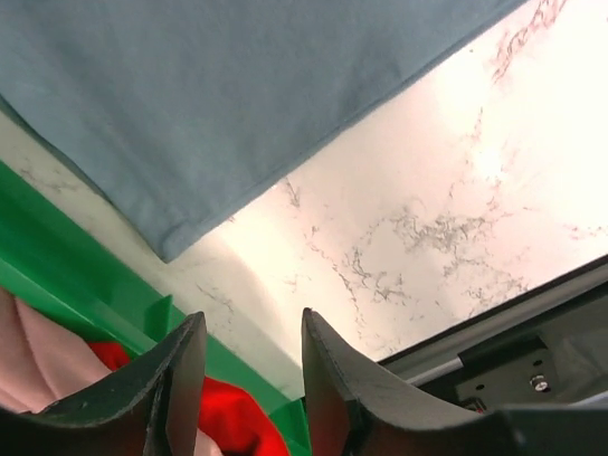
How far in the gripper's pointing direction does the green tray near 6,241 lie beyond the fingertips (inches)? Return JSON.
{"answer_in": 0.4}

do i go right to grab the green tray near 6,241? Return JSON.
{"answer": false}

